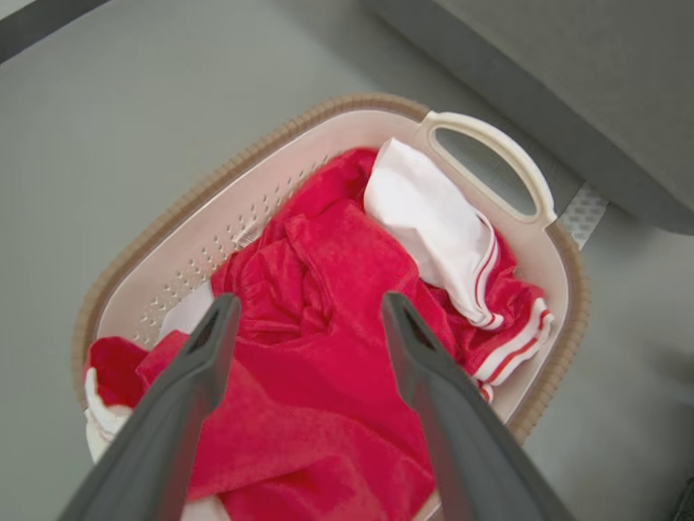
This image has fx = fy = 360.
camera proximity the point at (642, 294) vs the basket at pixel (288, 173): the basket at pixel (288, 173)
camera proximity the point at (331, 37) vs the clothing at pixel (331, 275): the clothing at pixel (331, 275)
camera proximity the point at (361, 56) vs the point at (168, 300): the point at (168, 300)
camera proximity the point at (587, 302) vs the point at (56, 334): the point at (587, 302)
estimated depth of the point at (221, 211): 24.8 centimetres
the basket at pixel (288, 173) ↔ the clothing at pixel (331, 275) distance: 9.2 centimetres
